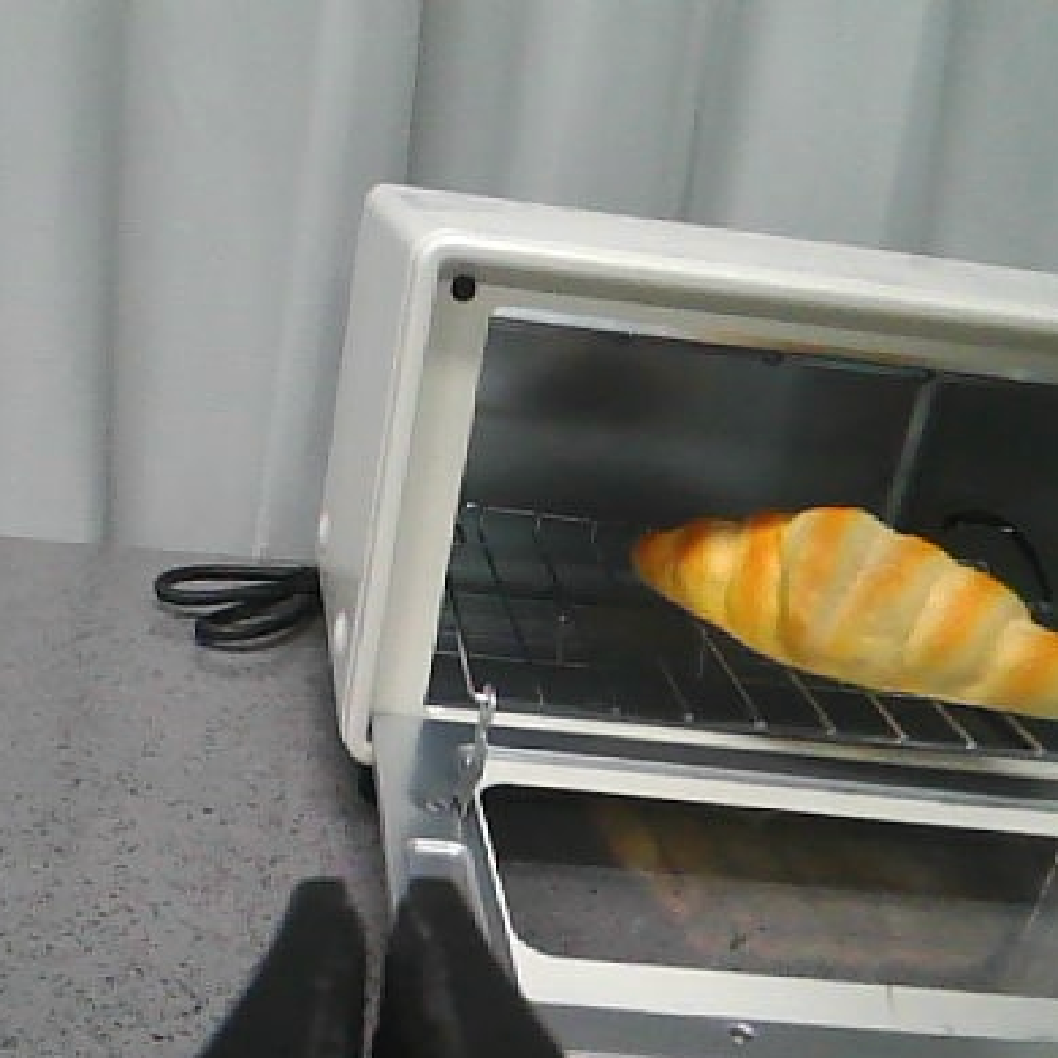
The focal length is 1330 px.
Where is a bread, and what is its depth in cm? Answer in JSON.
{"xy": [847, 598], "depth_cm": 43.5}
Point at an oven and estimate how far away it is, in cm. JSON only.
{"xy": [864, 929], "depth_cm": 44.1}
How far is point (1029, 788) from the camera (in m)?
0.473
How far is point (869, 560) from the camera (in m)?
0.439
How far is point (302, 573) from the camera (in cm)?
64.9
